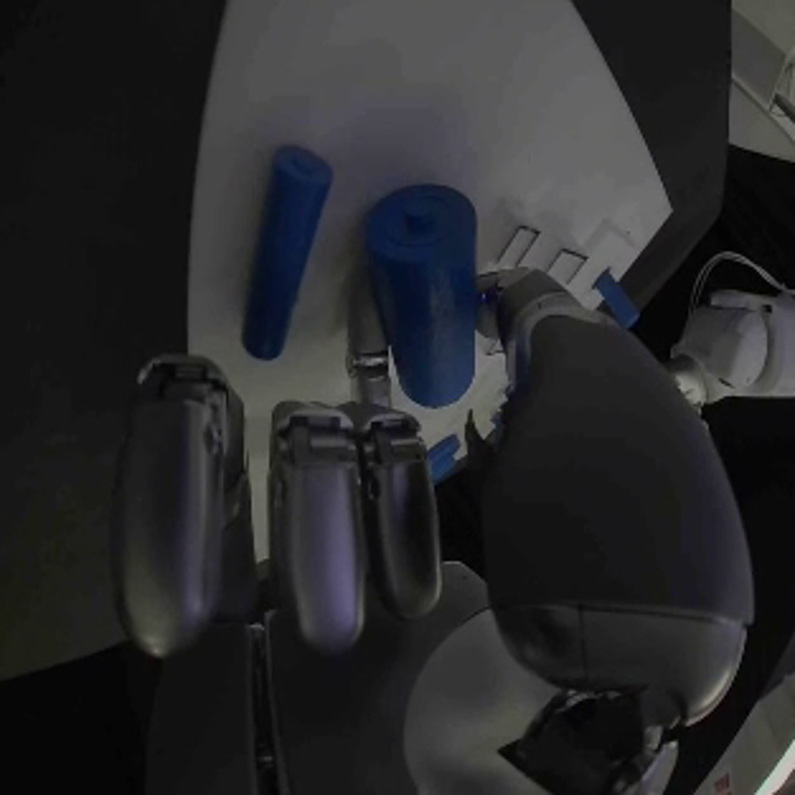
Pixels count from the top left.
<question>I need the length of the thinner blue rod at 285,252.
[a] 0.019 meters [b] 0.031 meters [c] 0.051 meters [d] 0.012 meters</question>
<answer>c</answer>
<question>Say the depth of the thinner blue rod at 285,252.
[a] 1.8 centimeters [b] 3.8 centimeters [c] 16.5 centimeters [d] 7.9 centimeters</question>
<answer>d</answer>
